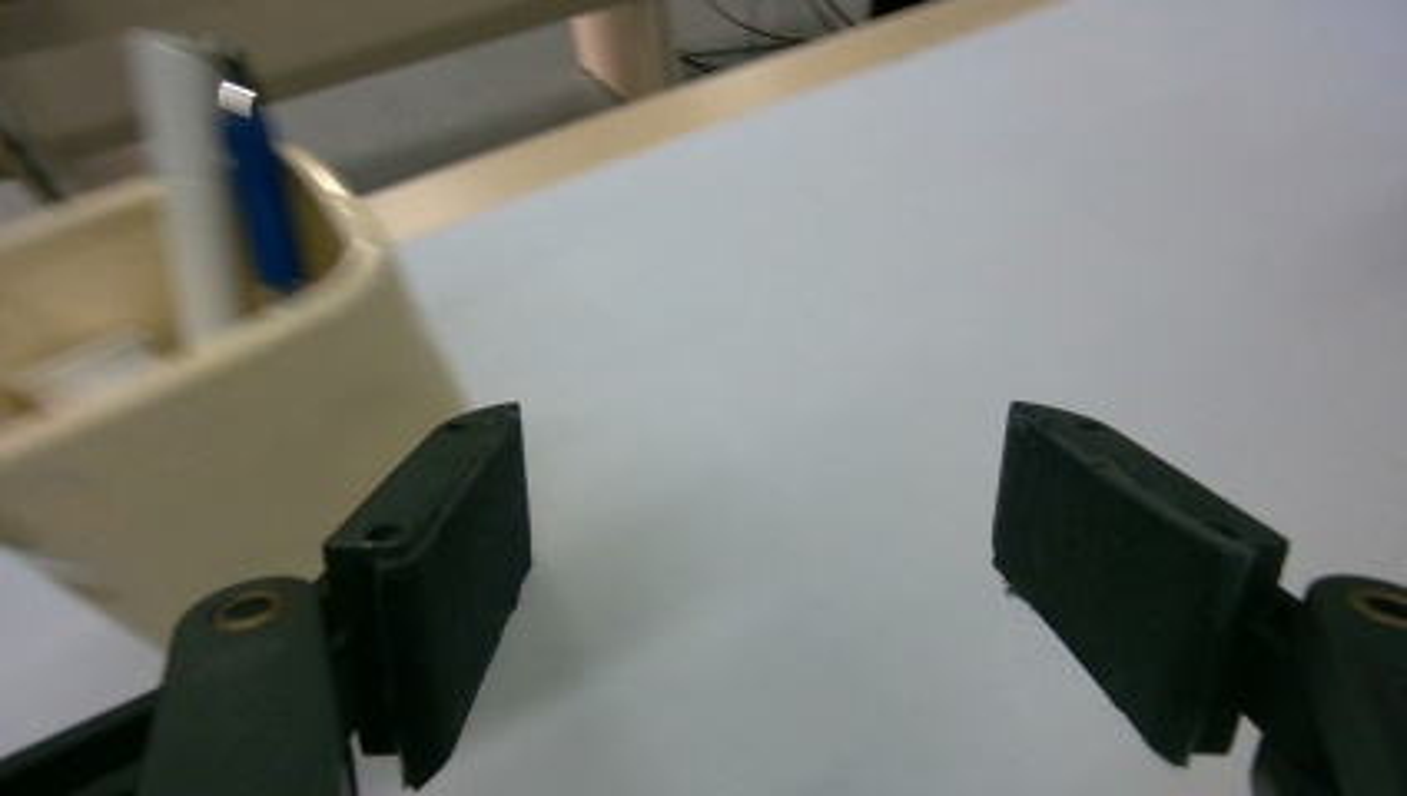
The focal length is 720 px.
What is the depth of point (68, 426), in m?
0.113
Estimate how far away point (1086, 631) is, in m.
0.085
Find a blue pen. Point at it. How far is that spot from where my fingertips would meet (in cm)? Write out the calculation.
Where the fingertips would meet: at (764, 446), depth ≈ 11.4 cm
Blue pen: at (257, 164), depth ≈ 16.1 cm
Ahead = object depth − fingertip depth = 16.1 − 11.4 = 4.7 cm
Right of the fingertips ≈ -11.0 cm
Down from the fingertips ≈ -6.0 cm
Straight-line distance = √(ahead² + right² + down²) = √(4.7² + (-11.0)² + (-6.0)²) = 13.4 cm
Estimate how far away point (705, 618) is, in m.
0.200
